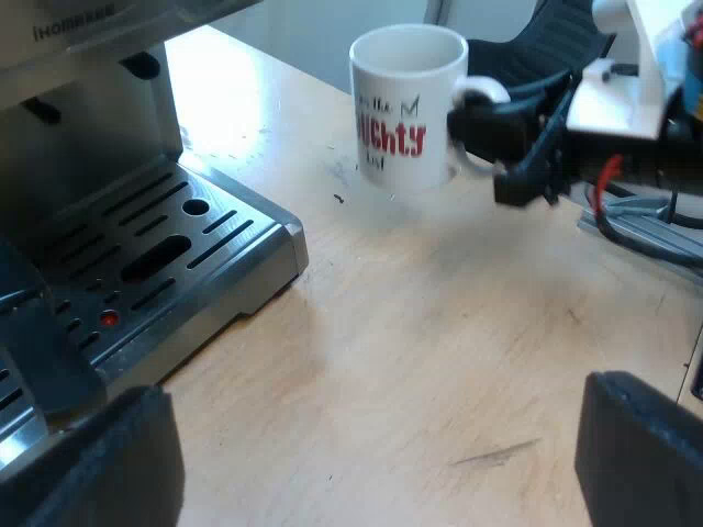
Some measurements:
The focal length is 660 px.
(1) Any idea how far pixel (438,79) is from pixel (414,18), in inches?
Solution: approx. 58.7 inches
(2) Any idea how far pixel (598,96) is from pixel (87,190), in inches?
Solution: approx. 13.3 inches
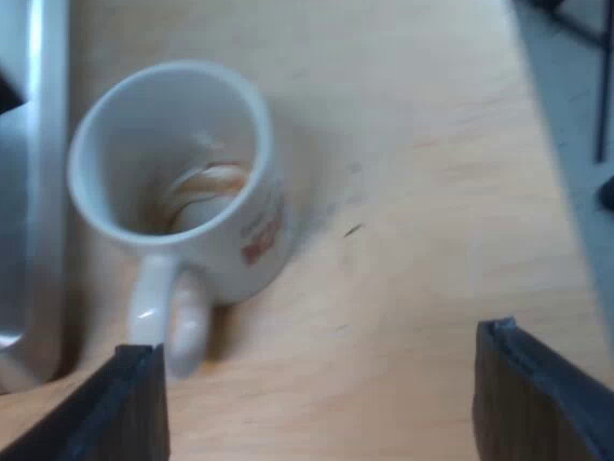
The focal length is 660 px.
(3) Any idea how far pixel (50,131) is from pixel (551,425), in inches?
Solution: approx. 12.5 inches
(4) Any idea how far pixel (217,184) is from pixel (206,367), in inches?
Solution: approx. 4.0 inches
